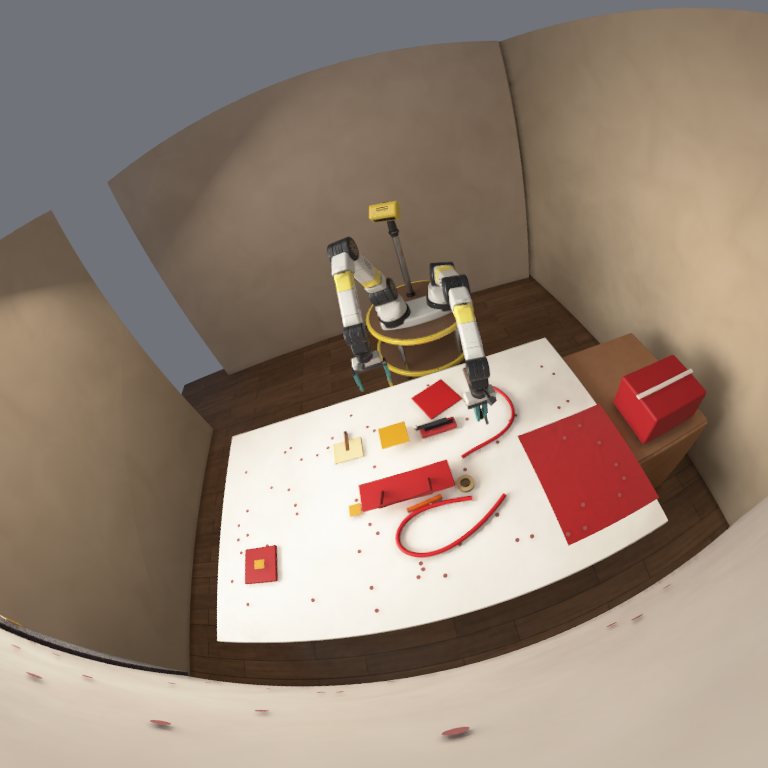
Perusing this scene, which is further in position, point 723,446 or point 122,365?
point 122,365

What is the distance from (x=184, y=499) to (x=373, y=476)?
1807mm

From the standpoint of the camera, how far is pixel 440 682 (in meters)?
0.523

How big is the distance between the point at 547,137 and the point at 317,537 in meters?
3.024

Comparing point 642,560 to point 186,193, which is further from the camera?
point 186,193

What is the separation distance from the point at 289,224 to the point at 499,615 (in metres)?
3.123

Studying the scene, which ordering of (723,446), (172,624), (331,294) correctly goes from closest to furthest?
(723,446), (172,624), (331,294)

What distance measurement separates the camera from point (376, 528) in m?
1.182

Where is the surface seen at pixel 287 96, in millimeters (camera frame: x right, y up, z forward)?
(-725, 2160, 1779)

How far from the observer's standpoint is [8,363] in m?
0.939

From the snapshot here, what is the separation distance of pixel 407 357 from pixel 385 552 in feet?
3.540

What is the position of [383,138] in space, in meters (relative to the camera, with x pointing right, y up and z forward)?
(-0.004, 1.943, 2.149)

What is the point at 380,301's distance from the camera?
1.573 m

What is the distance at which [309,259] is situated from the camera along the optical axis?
2785 mm

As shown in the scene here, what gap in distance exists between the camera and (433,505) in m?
1.171

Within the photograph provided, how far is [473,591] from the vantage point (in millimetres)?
927

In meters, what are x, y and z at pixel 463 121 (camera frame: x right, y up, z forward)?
(0.653, 2.157, 2.098)

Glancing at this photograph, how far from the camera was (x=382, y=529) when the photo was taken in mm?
1173

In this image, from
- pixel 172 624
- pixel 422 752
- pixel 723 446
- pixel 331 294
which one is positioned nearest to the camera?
pixel 422 752

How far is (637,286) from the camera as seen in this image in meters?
1.683

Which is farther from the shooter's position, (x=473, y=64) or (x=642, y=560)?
(x=473, y=64)

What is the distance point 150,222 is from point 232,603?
2935mm

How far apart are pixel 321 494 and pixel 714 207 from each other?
89.69 inches
